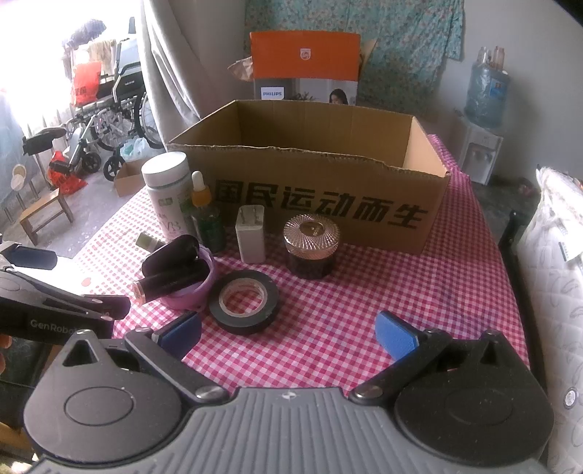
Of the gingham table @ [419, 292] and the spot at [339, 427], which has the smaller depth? the spot at [339, 427]
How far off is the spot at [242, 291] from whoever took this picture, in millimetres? 258 millimetres
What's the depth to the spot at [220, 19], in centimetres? 103.3 centimetres
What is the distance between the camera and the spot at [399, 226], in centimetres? 27.6 centimetres
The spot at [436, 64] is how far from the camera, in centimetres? 114.0 centimetres
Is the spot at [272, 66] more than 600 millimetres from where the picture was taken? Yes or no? yes
